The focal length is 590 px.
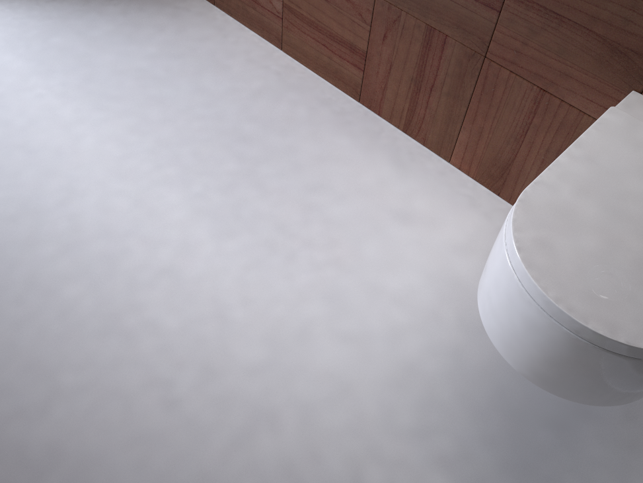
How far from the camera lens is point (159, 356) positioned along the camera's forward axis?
112 cm

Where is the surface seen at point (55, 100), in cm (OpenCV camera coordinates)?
(-71, -37, 156)

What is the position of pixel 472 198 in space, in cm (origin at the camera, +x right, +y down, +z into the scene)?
(37, -10, 145)

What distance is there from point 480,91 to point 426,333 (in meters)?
0.56

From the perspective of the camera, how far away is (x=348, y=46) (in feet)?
5.08

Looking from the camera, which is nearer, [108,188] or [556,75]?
[556,75]

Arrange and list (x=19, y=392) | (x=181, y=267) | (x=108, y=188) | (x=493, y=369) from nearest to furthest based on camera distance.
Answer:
(x=19, y=392), (x=493, y=369), (x=181, y=267), (x=108, y=188)

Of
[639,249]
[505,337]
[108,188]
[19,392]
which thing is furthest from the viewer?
[108,188]

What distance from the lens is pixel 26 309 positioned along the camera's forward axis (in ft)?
3.82

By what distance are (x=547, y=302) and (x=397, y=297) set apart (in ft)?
1.71

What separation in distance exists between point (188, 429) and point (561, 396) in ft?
2.06

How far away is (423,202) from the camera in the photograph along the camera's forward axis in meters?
1.43

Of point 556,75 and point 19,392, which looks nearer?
point 19,392

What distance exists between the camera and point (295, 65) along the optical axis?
5.67 feet

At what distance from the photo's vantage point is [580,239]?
31.8 inches

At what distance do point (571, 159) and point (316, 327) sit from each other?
0.57 meters

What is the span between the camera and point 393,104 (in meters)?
1.55

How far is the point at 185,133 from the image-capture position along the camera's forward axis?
1.51 meters

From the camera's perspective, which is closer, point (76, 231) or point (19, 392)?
point (19, 392)

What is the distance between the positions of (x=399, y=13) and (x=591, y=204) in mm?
734

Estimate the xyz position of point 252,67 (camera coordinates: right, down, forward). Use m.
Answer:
(-0.20, -0.51, 1.71)

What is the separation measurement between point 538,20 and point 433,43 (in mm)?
268

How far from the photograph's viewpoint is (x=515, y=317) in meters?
0.82
